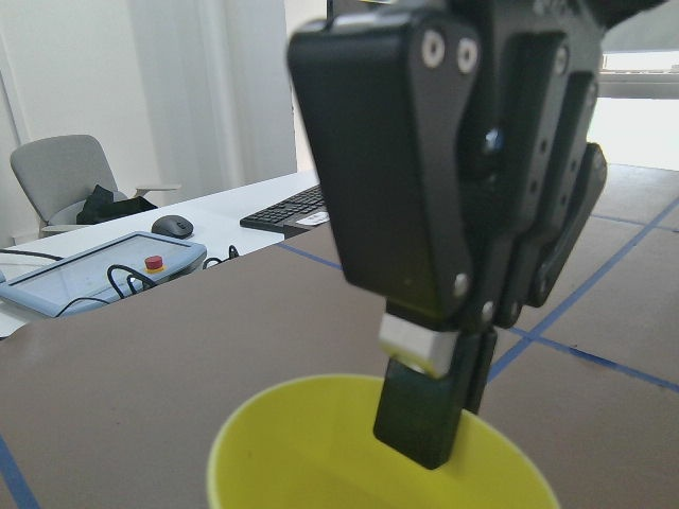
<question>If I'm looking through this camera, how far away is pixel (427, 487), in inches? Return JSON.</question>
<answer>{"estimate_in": 6.2}</answer>
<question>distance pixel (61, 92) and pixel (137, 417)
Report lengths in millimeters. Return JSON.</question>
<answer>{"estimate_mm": 2208}</answer>
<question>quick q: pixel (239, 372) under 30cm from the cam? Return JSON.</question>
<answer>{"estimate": false}</answer>
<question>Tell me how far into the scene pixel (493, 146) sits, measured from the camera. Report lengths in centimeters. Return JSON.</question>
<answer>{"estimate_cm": 11.9}</answer>
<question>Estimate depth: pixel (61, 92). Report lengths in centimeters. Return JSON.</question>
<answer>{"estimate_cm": 214.3}</answer>
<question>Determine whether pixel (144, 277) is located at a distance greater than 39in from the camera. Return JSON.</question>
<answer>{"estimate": false}</answer>
